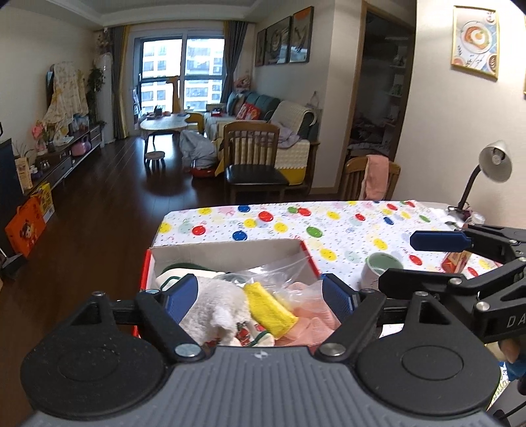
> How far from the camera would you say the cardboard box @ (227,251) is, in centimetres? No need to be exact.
43
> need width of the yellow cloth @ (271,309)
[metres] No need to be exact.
0.04
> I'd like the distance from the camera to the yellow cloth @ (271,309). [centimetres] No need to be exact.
32
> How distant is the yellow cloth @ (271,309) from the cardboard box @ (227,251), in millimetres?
143
